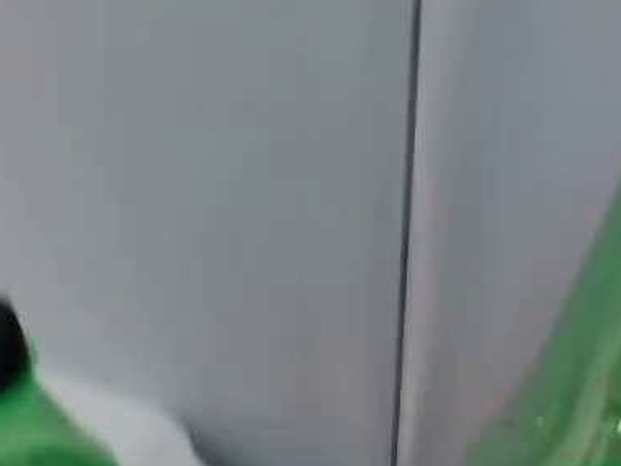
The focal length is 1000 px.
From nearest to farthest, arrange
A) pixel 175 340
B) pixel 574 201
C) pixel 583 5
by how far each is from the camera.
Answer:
pixel 583 5
pixel 574 201
pixel 175 340

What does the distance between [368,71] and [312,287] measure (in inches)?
4.45

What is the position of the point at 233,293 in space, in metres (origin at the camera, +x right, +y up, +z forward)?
(-0.036, -0.028, 0.468)

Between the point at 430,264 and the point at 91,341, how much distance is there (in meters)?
0.225

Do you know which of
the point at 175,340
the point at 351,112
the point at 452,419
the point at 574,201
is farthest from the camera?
the point at 175,340

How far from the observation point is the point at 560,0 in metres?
0.318

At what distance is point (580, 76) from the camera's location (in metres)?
0.326

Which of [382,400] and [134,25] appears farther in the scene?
[382,400]

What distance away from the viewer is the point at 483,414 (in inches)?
17.19

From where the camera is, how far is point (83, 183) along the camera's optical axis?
0.469 meters

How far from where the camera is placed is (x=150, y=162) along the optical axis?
44.0 cm

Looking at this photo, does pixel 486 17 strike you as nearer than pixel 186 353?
Yes

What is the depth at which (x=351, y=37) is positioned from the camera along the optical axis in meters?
0.359

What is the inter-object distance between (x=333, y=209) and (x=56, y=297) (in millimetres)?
197

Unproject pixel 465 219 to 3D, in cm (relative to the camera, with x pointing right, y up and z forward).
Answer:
(5.8, 0.5, 38.1)

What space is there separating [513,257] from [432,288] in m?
0.041

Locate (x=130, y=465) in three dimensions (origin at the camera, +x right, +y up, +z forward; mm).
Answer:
(-99, -128, 544)

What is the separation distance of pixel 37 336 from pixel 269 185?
0.219 meters

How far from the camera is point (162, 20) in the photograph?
15.39 inches

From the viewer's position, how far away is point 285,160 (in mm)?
404

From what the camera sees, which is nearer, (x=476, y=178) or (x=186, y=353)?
(x=476, y=178)

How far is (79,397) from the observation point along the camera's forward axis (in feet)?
1.909

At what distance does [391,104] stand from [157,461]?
0.896 feet
